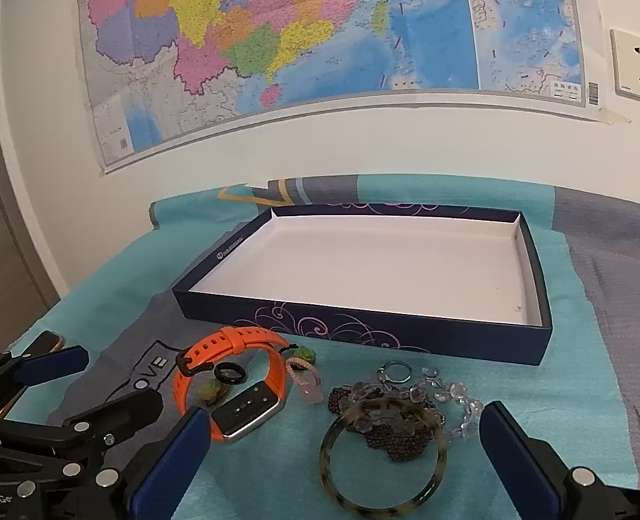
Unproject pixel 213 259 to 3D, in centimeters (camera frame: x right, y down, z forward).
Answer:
(-11.0, -0.3, 33.0)

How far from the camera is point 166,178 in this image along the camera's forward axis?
1.961 ft

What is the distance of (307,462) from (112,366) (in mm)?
206

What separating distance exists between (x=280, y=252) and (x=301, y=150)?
0.599 feet

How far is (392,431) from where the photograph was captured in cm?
14.9

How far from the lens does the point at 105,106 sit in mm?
570

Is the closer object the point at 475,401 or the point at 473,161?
the point at 475,401

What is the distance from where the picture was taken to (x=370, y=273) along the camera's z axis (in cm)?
29.2

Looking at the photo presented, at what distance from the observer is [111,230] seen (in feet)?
2.525

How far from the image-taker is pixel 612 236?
0.294 m

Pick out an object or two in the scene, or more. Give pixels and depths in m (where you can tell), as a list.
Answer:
- orange watch (234,348): 0.154 m
- tortoiseshell bangle (380,507)

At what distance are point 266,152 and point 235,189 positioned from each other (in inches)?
3.19

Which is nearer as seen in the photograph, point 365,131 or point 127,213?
point 365,131

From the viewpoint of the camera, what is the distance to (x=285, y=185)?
482mm

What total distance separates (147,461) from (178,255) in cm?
40.4

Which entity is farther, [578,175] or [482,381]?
[578,175]

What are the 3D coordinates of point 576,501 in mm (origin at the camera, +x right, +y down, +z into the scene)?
(56, 50, 41)

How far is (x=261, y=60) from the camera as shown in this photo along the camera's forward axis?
0.413 meters
